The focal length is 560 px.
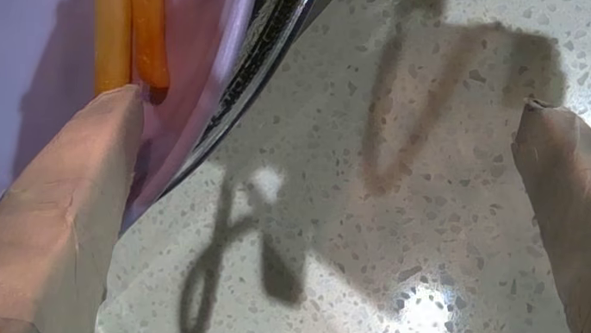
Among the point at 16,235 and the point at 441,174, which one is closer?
the point at 16,235

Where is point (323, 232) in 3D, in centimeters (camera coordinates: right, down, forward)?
(0.9, 2.2, 19.2)

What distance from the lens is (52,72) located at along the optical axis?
16.4 cm

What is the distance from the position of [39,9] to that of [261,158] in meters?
0.08

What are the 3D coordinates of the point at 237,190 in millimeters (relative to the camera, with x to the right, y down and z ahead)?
(-21, 8, 199)

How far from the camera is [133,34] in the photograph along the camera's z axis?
0.14 meters

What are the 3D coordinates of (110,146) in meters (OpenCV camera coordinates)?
(-0.034, -0.004, 0.102)

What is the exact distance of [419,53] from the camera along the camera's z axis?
174mm

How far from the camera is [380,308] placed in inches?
7.57

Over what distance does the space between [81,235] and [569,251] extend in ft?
0.28

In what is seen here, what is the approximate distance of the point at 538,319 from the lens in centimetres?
17.7

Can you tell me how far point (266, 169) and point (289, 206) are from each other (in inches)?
0.60

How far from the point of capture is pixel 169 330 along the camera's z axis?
22.6 centimetres

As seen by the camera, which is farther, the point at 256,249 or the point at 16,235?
the point at 256,249

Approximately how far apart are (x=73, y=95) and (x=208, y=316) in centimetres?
10.2

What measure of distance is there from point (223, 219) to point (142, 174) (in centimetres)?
8.5

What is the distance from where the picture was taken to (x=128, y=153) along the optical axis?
11.2 centimetres

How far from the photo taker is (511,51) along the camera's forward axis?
0.548 ft

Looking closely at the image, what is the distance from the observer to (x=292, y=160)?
0.19 meters

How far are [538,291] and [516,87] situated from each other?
0.06m
